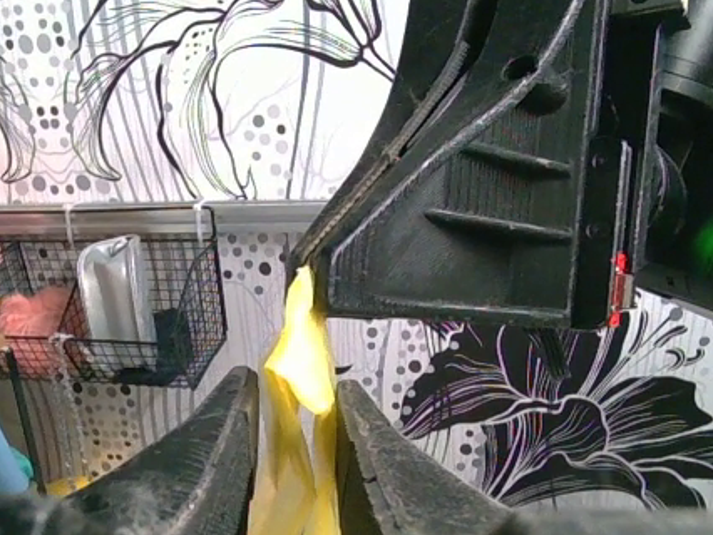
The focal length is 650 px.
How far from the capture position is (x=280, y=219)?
0.72 meters

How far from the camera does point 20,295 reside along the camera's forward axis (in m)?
0.69

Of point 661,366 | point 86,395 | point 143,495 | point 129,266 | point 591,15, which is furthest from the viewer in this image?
point 86,395

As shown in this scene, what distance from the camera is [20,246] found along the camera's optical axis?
757 mm

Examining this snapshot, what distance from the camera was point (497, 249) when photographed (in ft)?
0.56

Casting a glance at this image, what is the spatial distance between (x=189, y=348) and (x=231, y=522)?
0.62 m

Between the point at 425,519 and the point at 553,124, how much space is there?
12.6 centimetres

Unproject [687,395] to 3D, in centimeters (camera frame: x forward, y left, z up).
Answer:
(75.0, -36.9, -14.5)

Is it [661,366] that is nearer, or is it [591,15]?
[591,15]

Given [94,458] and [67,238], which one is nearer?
[67,238]

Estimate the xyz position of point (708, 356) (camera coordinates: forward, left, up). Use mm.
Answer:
(732, -382, -99)

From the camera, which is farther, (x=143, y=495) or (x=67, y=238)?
(x=67, y=238)

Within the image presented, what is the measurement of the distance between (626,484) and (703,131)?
0.68 m

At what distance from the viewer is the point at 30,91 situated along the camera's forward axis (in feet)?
2.31

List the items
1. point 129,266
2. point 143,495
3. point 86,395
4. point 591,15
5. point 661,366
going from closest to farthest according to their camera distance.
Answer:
point 143,495 < point 591,15 < point 129,266 < point 661,366 < point 86,395

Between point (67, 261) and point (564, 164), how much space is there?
28.01 inches

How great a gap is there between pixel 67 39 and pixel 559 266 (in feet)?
2.20

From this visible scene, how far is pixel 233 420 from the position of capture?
0.352 feet

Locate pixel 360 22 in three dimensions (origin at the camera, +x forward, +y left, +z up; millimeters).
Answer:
(653, -3, 237)

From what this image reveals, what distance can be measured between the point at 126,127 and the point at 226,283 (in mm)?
206

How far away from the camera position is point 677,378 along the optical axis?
2.443 feet

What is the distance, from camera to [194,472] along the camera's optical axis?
0.277 feet

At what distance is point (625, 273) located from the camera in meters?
0.18
